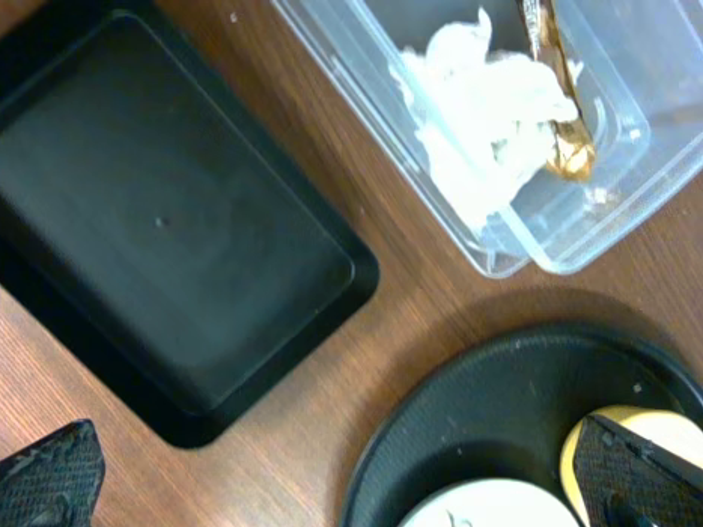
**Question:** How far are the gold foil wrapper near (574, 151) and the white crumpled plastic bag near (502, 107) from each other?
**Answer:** 0.071 m

